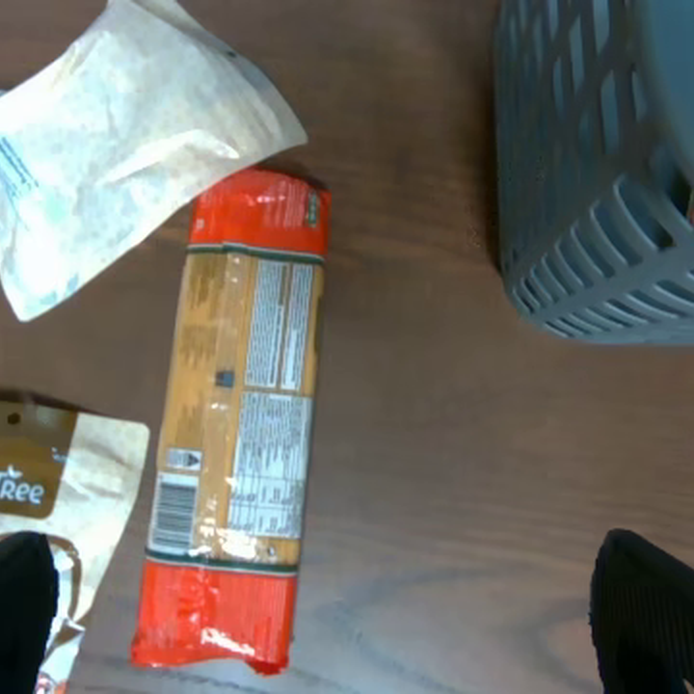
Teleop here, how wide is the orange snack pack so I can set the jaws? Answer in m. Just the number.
0.085

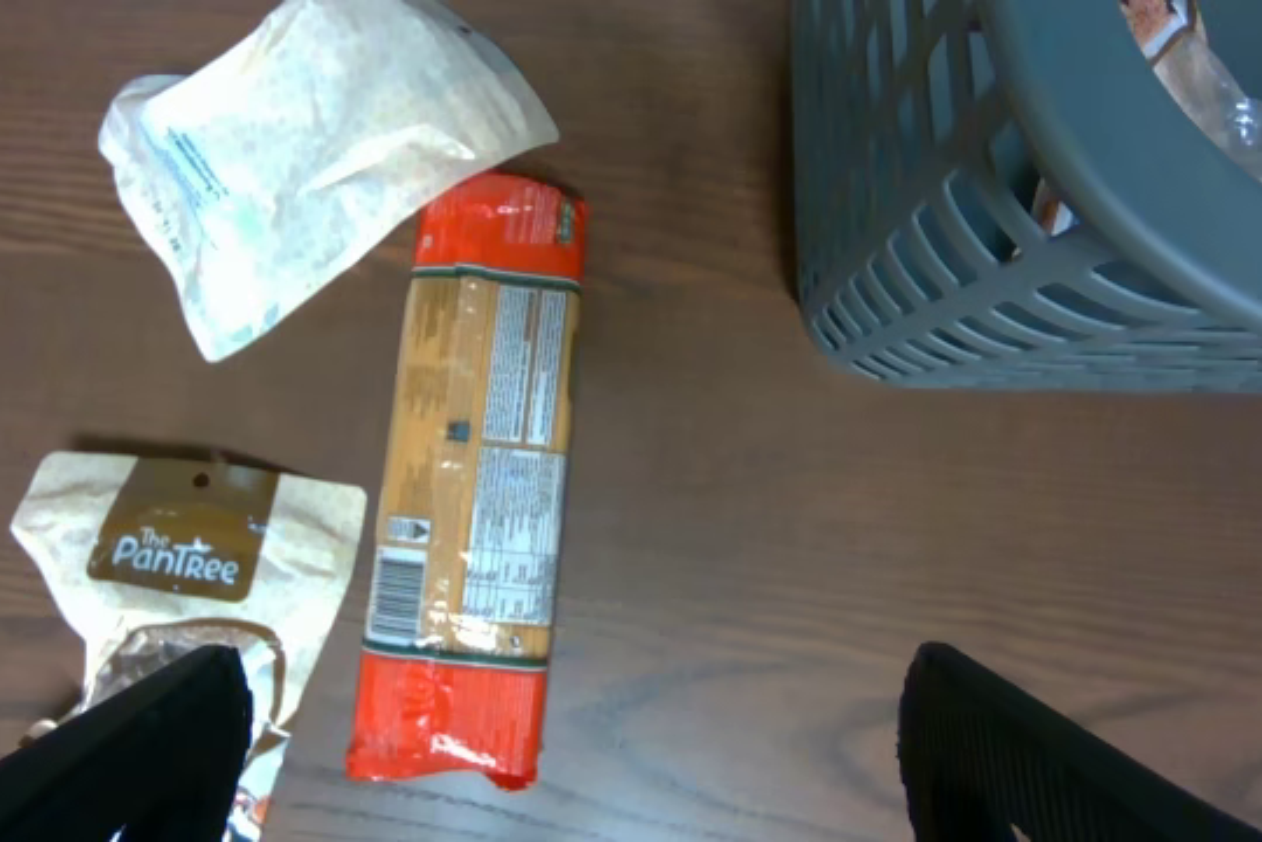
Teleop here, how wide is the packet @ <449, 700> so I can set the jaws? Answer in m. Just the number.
0.084

